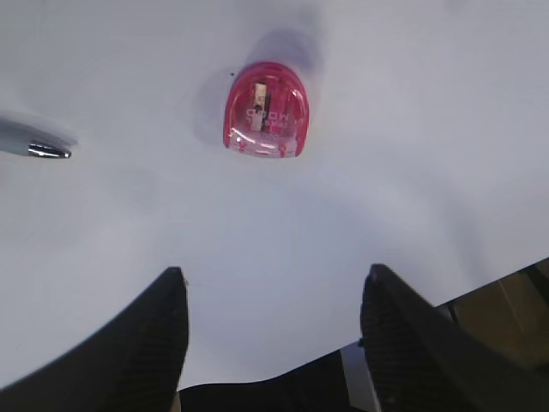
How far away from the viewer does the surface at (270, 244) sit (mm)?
231 mm
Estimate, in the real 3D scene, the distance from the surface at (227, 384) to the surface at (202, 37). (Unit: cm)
22.6 cm
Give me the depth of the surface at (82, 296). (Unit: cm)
24.6 cm
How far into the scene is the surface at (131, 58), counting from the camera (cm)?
18.2 cm
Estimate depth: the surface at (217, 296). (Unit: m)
0.249 m
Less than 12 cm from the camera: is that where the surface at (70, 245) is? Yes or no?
No
